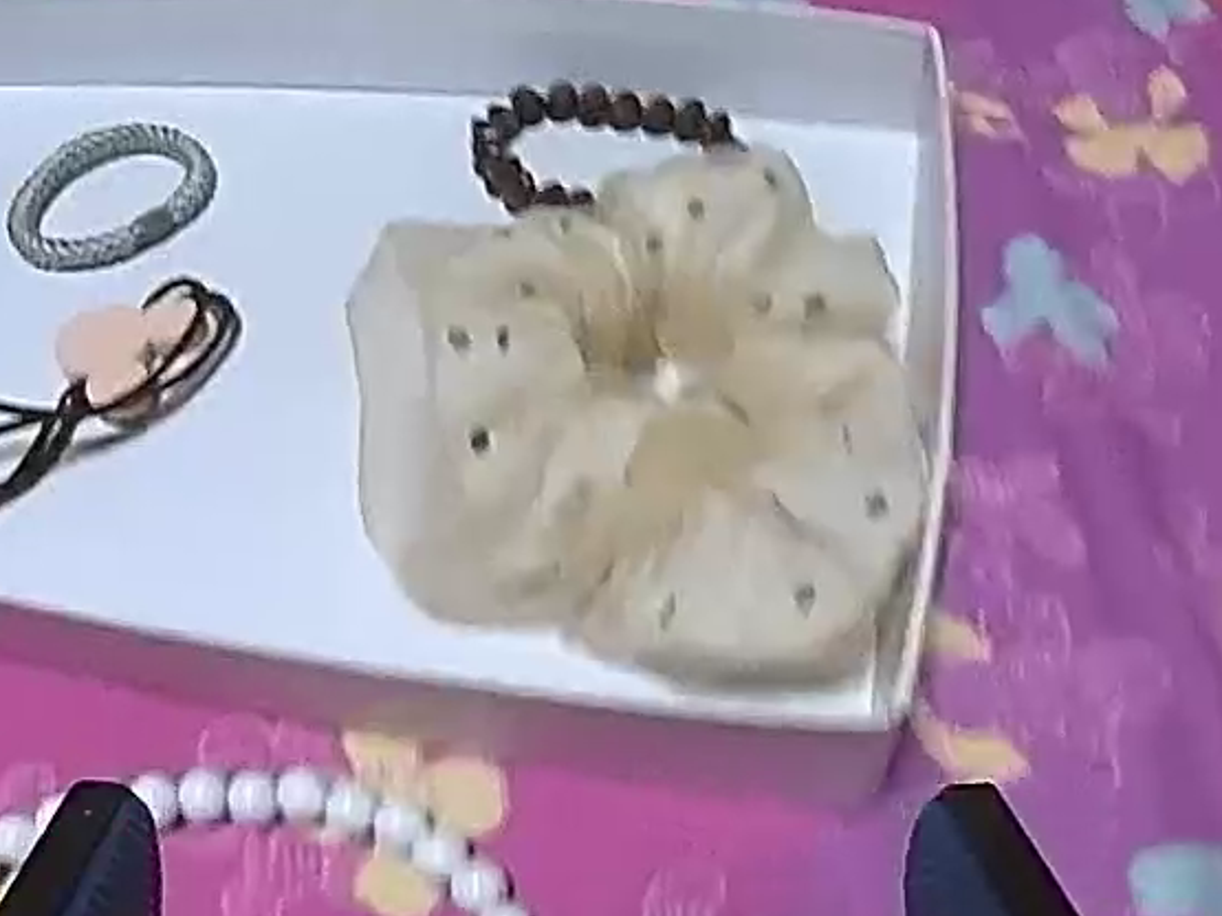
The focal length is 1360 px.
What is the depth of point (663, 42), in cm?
35.2
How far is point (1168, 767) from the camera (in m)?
0.220
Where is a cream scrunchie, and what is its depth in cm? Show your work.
Location: (639, 423)
Opposite edges: (361, 499), (905, 387)
Size in the image = √((905 − 361)² + (499 − 387)²) = 555 px
Physical size ≈ 10.2 cm
Distance = focal length × physical size / size in the image = 1360 × 10.2 / 555 = 25.0 cm
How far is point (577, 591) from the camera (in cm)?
24.6
